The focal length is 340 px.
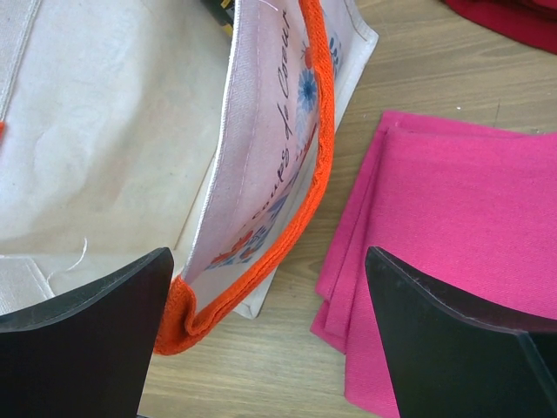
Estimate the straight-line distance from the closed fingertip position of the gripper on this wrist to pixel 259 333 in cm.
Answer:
25.1

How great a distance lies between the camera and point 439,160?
297 millimetres

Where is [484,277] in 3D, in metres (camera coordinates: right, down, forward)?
(0.165, 0.054, 0.275)

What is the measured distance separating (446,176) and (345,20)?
17.6cm

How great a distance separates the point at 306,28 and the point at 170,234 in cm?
27.9

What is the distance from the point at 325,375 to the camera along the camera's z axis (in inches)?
13.39

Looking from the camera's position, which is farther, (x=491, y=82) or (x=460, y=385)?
(x=491, y=82)

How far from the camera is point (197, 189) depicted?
415mm

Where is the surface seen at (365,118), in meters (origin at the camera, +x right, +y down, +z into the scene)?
(0.091, -0.099, 0.367)

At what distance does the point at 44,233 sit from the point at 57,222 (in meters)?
0.01

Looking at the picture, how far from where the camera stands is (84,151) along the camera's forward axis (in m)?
0.28

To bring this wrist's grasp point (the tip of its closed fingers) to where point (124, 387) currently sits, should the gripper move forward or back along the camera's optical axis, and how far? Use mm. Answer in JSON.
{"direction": "back", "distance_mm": 46}

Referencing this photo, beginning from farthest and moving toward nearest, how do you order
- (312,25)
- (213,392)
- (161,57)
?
(213,392), (161,57), (312,25)

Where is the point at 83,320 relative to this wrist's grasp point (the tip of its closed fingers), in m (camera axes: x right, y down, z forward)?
(-0.042, 0.007, -0.067)

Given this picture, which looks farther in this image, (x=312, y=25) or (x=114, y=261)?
(x=114, y=261)

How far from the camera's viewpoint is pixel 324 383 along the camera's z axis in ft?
1.11

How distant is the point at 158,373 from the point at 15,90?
33.5 centimetres

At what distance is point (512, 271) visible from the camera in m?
0.27

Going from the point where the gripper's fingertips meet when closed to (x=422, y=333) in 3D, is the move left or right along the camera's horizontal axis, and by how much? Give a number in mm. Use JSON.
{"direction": "right", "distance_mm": 44}

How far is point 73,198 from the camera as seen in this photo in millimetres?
287

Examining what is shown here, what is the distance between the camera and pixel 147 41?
0.932 feet

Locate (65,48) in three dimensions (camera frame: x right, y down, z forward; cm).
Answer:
(-15.7, -11.9, 24.7)

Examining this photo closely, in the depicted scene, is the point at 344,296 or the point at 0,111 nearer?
the point at 0,111

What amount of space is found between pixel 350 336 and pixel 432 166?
16.6 centimetres

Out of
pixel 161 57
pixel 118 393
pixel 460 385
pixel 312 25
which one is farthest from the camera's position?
pixel 161 57

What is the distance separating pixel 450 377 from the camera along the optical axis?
7.6 centimetres

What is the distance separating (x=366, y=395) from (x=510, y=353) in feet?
0.91
